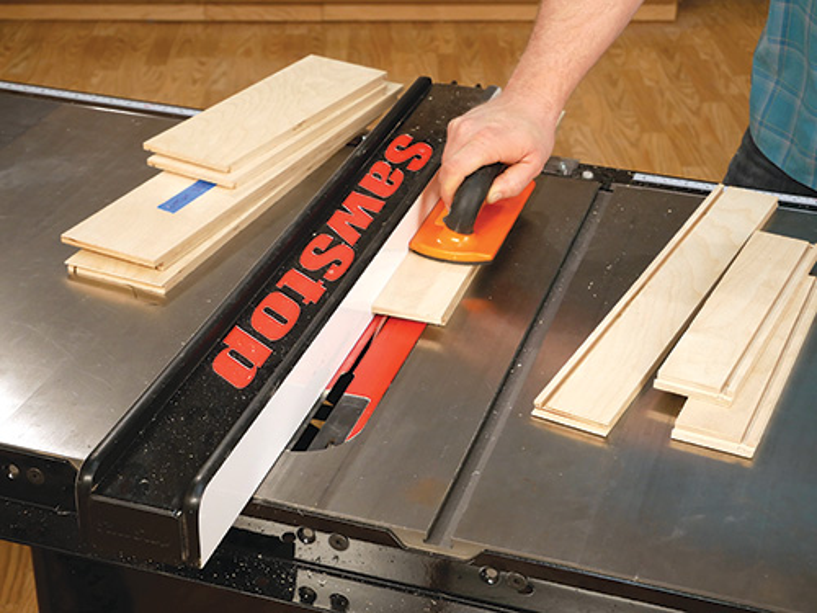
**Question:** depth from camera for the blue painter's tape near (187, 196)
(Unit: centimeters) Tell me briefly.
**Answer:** Along the camera's viewing axis, the blue painter's tape near (187, 196) is 172 centimeters out.

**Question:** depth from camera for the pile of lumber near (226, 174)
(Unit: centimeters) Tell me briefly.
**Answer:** Along the camera's viewing axis, the pile of lumber near (226, 174) is 173 centimeters out.

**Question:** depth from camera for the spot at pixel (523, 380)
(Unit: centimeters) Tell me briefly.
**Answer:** Along the camera's viewing axis, the spot at pixel (523, 380) is 150 centimeters out.

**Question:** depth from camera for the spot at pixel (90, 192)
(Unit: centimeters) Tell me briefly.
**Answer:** Along the camera's viewing axis, the spot at pixel (90, 192) is 176 centimeters out.

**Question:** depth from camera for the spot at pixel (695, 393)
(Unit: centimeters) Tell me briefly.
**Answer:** Along the camera's viewing axis, the spot at pixel (695, 393) is 146 centimeters out.

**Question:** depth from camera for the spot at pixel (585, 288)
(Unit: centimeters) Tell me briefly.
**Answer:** Along the camera's viewing axis, the spot at pixel (585, 288) is 162 centimeters out.

